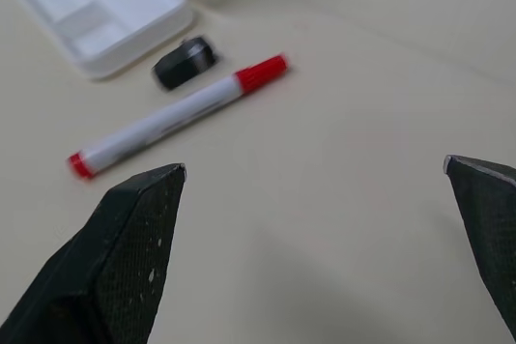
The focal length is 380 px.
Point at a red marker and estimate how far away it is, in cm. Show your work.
Pixel: (99, 157)
Opposite edges: (174, 104), (185, 125)
Apparent size = √((185 − 174)² + (125 − 104)²) = 24 px
Real size ≈ 1.5 cm
Distance = focal length × real size ÷ apparent size = 380 × 1.5 ÷ 24 = 23.8 cm
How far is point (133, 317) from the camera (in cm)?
6.8
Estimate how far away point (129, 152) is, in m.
0.23
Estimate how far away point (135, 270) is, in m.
0.07
